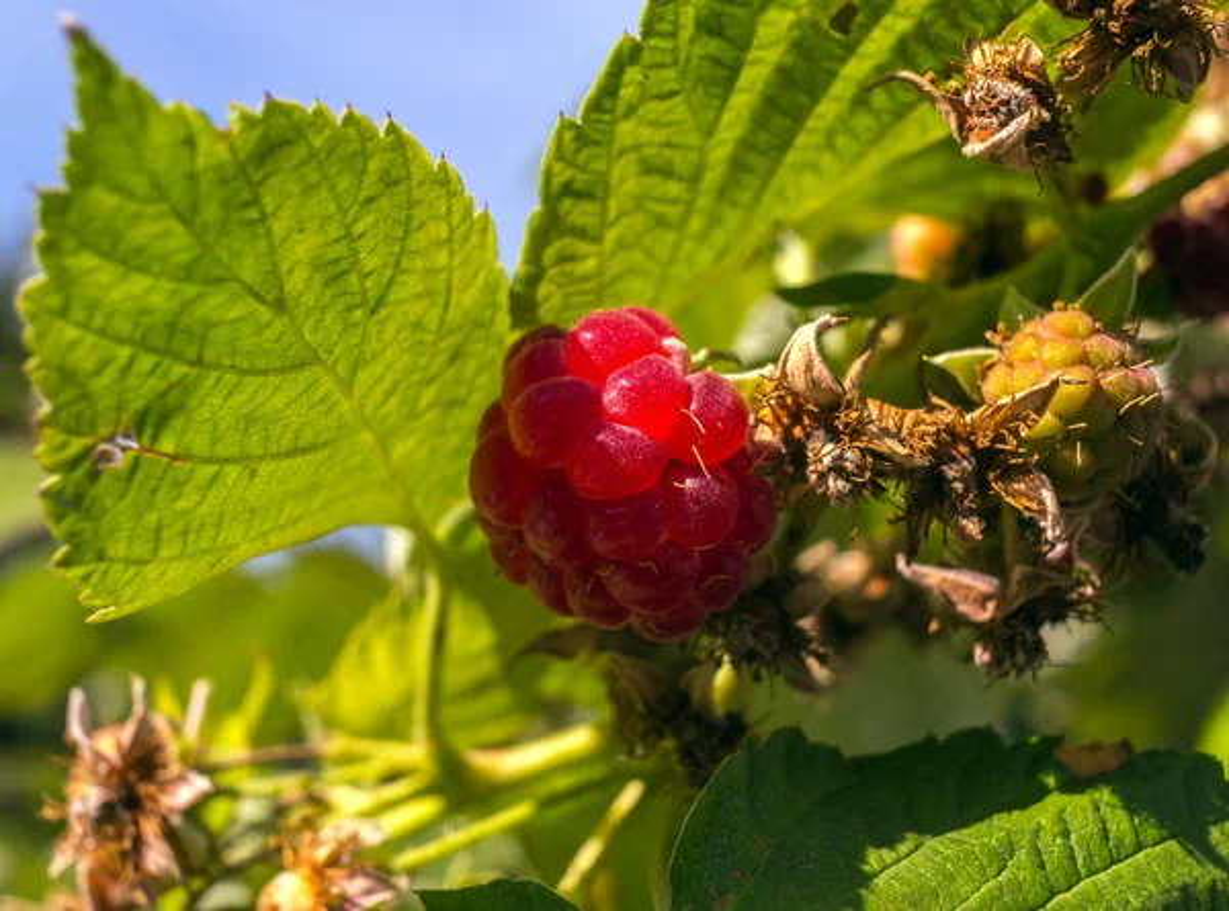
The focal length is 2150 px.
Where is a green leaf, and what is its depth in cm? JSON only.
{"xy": [248, 336], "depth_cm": 13.2}
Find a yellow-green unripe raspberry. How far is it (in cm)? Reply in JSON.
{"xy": [1082, 402], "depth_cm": 13.1}
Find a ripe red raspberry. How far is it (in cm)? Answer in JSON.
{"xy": [621, 475], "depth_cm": 13.4}
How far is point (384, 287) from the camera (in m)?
0.136
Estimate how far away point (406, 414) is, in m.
0.150
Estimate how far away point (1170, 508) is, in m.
0.143
